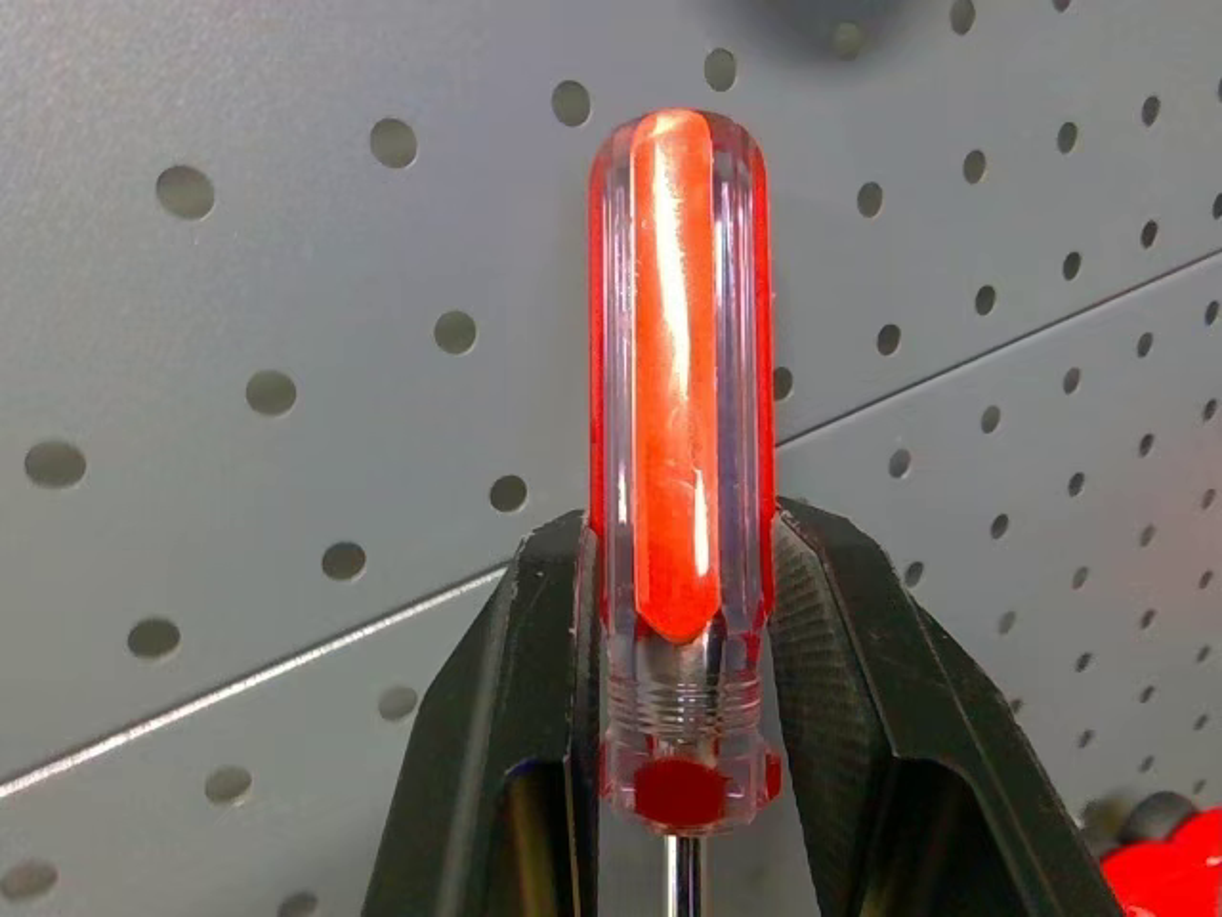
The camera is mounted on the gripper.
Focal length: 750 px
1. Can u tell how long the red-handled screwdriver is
8.7 cm
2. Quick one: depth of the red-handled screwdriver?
8.8 cm
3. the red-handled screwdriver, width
2.4 cm
